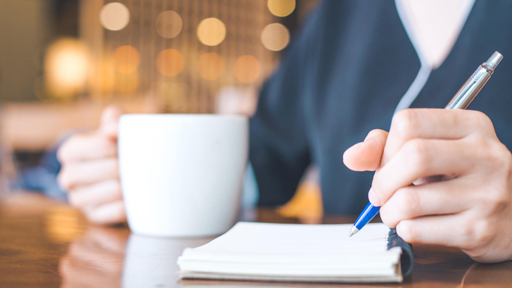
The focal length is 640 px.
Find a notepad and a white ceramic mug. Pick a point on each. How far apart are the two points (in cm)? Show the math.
Notepad: at (301, 255), depth ≈ 33.3 cm
White ceramic mug: at (182, 173), depth ≈ 42.9 cm
Offset across the image ≈ 8.3 cm
Depth offset = 42.9 − 33.3 = 9.6 cm
Total distance = √(offset across the image² + depth offset²) = √(8.3² + 9.6²) = 12.7 cm
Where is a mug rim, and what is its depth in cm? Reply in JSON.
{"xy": [185, 116], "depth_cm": 42.5}
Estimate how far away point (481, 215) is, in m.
0.35
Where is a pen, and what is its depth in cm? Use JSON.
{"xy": [453, 104], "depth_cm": 37.3}
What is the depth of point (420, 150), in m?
0.33
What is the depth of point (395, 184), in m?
0.34
